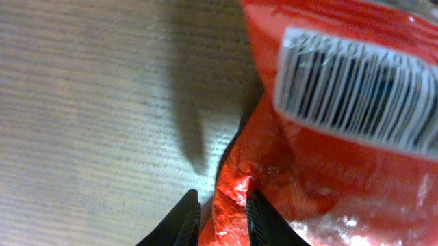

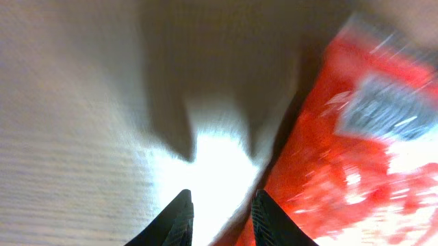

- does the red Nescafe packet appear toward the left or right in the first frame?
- Right.
